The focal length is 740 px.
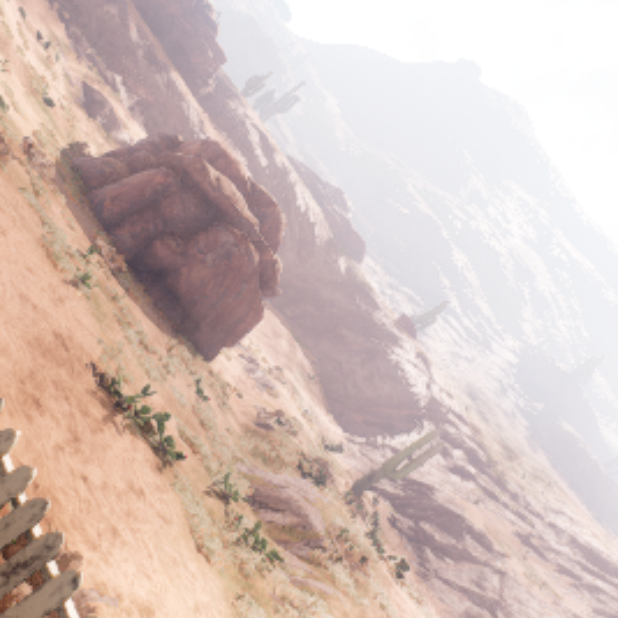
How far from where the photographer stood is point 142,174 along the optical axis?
77.5 ft

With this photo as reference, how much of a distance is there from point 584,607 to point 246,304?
29.3 m

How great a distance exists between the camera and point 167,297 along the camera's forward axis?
23.0 metres

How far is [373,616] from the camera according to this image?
1337 centimetres

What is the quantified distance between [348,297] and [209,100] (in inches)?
744

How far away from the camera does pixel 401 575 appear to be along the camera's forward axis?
17784 mm

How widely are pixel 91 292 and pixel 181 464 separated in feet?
11.7

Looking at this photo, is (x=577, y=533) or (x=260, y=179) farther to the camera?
(x=260, y=179)

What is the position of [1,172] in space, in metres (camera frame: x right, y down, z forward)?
(-5.68, -2.53, 12.96)

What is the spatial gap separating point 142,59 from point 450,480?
1278 inches

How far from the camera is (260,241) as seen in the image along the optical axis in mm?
24151

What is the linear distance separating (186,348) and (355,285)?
1522 inches

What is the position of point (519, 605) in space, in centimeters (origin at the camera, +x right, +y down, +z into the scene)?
(946, 1345, 3644)

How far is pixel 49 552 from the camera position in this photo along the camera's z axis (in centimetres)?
442

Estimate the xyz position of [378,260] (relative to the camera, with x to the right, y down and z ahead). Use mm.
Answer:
(7066, -5577, 80597)

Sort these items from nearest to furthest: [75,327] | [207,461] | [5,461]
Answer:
[5,461]
[75,327]
[207,461]

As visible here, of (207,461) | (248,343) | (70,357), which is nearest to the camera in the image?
(70,357)

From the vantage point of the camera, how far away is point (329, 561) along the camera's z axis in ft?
45.3

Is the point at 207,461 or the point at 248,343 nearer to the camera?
the point at 207,461

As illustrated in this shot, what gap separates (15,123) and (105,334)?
971 centimetres

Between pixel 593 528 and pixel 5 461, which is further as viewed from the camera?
pixel 593 528

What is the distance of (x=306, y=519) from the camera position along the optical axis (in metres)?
14.8

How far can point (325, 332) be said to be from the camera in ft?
179
